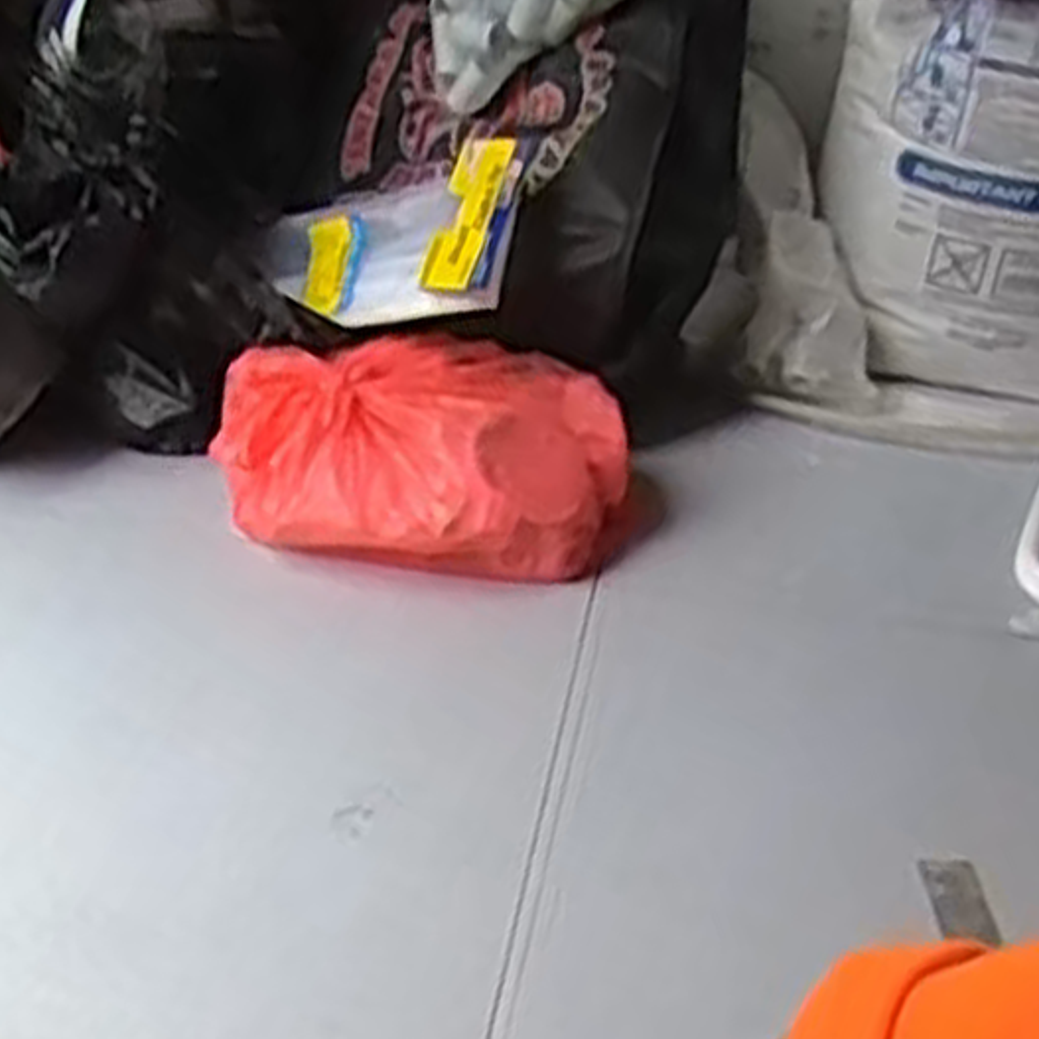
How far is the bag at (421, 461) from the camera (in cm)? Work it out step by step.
Endpoints: (220, 421), (632, 482)
Physical size ≈ 28.5 cm
Size in pixels = √((632 − 220)² + (482 − 421)²) = 416 px
Focal length ≈ 1580 px
Depth = focal length × physical size ÷ size in pixels = 1580 × 28.5 ÷ 416 = 108.2 cm
